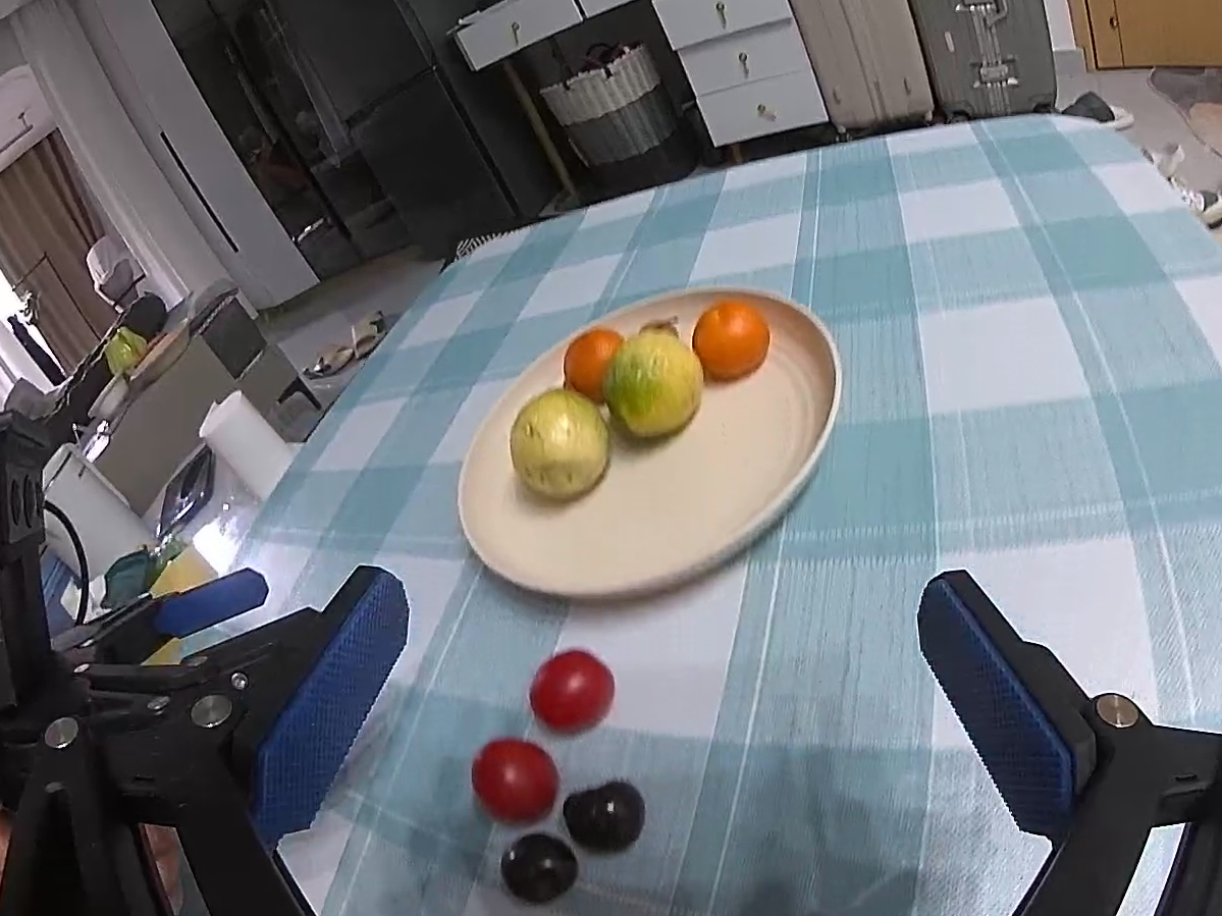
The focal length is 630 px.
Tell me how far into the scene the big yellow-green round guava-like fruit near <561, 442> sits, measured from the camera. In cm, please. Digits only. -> 27.0
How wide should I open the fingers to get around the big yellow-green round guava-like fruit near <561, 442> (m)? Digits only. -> 0.045
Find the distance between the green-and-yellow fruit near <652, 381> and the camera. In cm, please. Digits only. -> 27.8
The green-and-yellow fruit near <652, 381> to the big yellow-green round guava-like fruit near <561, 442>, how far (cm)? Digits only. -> 4.9
